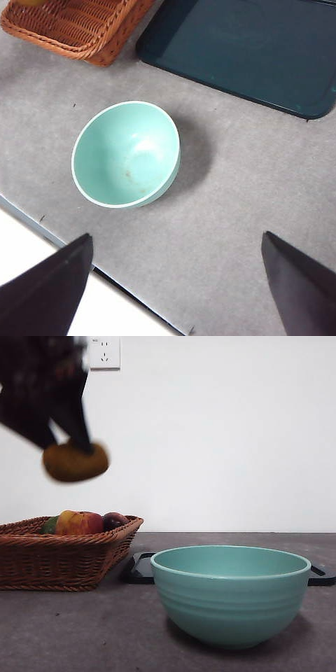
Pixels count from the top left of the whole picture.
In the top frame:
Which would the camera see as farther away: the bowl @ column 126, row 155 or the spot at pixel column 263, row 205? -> The bowl @ column 126, row 155.
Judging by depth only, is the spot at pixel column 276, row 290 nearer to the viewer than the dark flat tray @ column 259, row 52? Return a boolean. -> True
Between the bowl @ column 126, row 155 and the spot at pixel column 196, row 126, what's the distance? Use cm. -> 9.2 cm.
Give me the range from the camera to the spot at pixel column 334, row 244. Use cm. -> 29.2 cm.
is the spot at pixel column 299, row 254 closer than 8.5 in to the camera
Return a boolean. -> True
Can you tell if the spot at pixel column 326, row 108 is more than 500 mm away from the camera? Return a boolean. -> False
